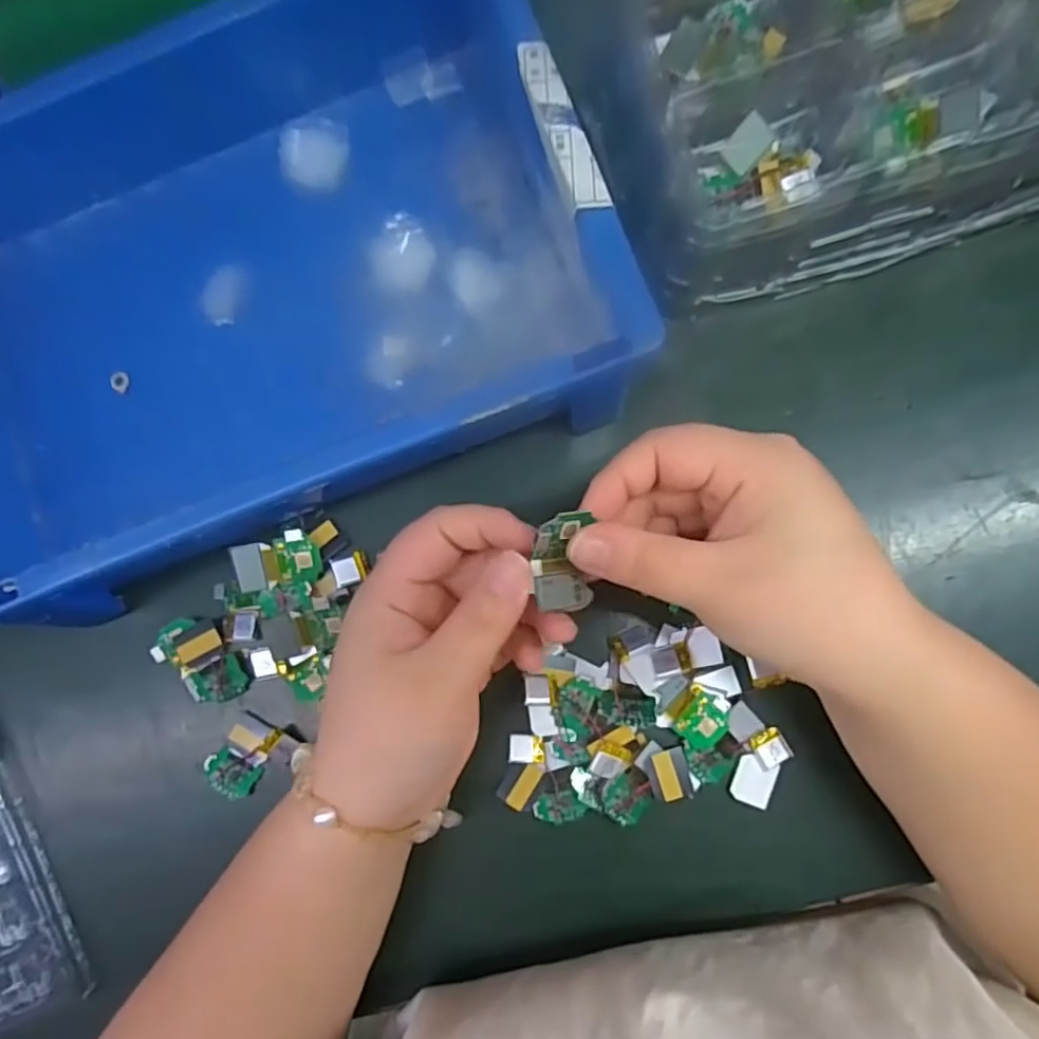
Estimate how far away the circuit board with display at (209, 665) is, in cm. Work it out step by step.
Endpoints: (176, 619), (227, 702)
Real size ≈ 4.6 cm
Size in pixels = √((227 − 176)² + (702 − 619)²) = 97 px
Focal length ≈ 700 px
Depth = focal length × real size / size in pixels = 700 × 4.6 / 97 = 33.2 cm
